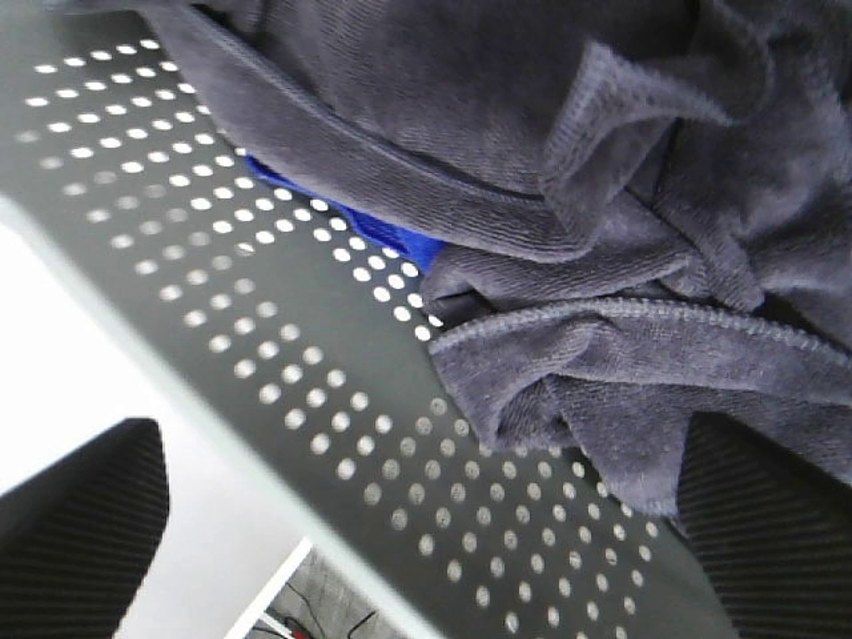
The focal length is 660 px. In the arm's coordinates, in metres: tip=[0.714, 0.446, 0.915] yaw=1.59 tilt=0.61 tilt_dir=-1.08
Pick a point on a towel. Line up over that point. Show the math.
Towel: at (627, 201)
Where the gripper would land: (593, 244)
Gap right in the picture ≈ 0.001 m
Gap up in the picture ≈ 0.001 m
Picture right, in the arm's axes = (cos(yaw), sin(yaw)) = (cos(1.59), sin(1.59)) = (-0.019, 1.000)
Picture up, in the arm's axes = (-sin(yaw), cos(yaw)) = (-1.000, -0.019)
Move = gap right × picture right + gap up × picture up = 0.001 × (-0.019, 1.000) + 0.001 × (-1.000, -0.019) = (-0.001, 0.001) m
Goal = tip + move = (0.714, 0.446) + (-0.001, 0.001) = (0.713, 0.447) m
Distance to move = √((-0.001)² + 0.001²) = 0.001 m
Already lined up (within 0.02 m)? 0.001 < 0.02, so yes
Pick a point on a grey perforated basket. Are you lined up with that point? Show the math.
Grey perforated basket: at (268, 346)
Where the gripper would land: (593, 244)
Gap right in the picture ≈ -0.077 m
Gap up in the picture ≈ -0.036 m
Picture right, in the arm's axes = (cos(yaw), sin(yaw)) = (cos(1.59), sin(1.59)) = (-0.019, 1.000)
Picture up, in the arm's axes = (-sin(yaw), cos(yaw)) = (-1.000, -0.019)
Move = gap right × picture right + gap up × picture up = -0.077 × (-0.019, 1.000) + (-0.036) × (-1.000, -0.019) = (0.037, -0.076) m
Goal = tip + move = (0.714, 0.446) + (0.037, -0.076) = (0.751, 0.370) m
Distance to move = √(0.037² + (-0.076)²) = 0.085 m
Lined up (within 0.02 m)? 0.085 ≥ 0.02, so no
